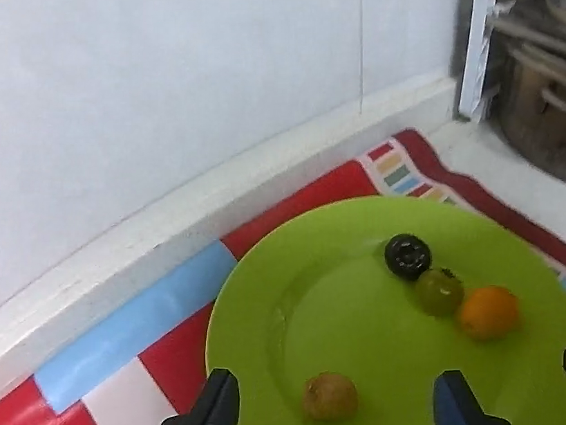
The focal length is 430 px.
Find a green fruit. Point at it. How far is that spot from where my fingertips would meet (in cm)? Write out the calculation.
Where the fingertips would meet: at (335, 380), depth ≈ 13.1 cm
Green fruit: at (438, 289), depth ≈ 24.4 cm
Forward = object depth − fingertip depth = 24.4 − 13.1 = 11.3 cm
Right of the fingertips ≈ 6.0 cm
Down from the fingertips ≈ -2.3 cm
Total distance = √(forward² + right² + down²) = √(11.3² + 6.0² + (-2.3)²) = 13.0 cm
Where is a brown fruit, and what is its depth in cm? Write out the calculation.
Pixel: (331, 392)
Edge pixels: (303, 396), (357, 396)
Size in pixels = 357 − 303 = 54 px
Real size ≈ 2.7 cm
Depth = focal length × real size ÷ size in pixels = 430 × 2.7 ÷ 54 = 21.5 cm
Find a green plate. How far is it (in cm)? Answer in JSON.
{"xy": [312, 302], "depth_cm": 26.5}
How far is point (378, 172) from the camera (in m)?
0.34
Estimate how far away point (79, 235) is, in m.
0.22
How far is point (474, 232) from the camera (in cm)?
28.6
